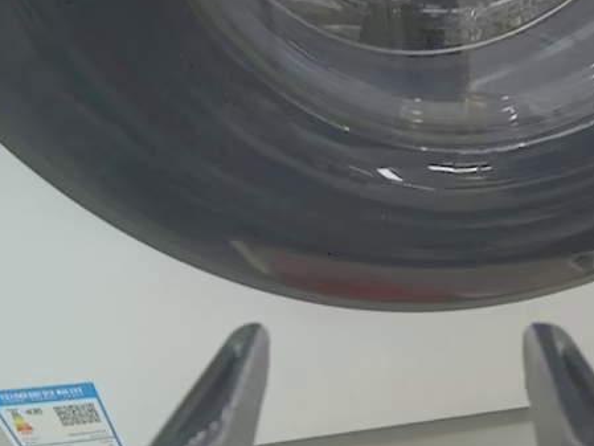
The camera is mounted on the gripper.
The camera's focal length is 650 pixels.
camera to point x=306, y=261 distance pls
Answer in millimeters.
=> Approx. 363mm.
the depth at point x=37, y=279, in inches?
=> Approx. 16.1in.
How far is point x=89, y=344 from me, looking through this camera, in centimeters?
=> Approx. 44.9cm.
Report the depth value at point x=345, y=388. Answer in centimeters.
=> Approx. 50.0cm.
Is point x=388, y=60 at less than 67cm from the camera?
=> Yes.
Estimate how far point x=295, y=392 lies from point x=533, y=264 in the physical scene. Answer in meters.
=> Approx. 0.220m.
